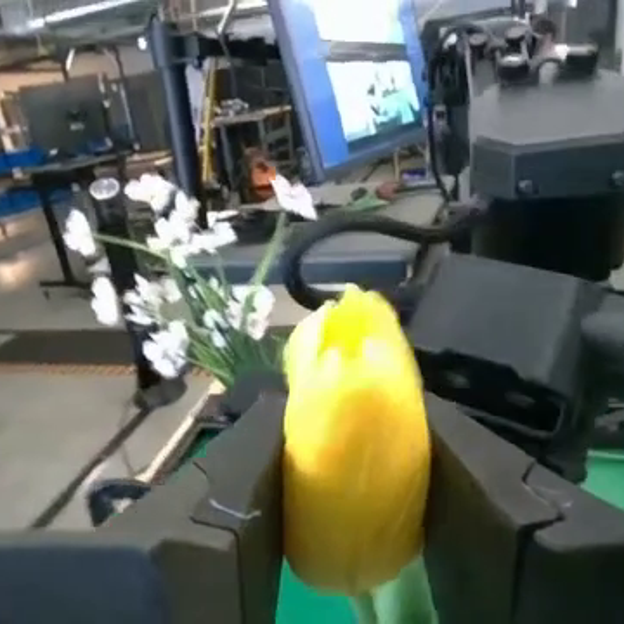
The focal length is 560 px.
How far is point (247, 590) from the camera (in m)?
0.06
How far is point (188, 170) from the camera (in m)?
1.03
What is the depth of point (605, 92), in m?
0.19
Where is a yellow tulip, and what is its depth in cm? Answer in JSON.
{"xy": [356, 458], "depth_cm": 8.0}
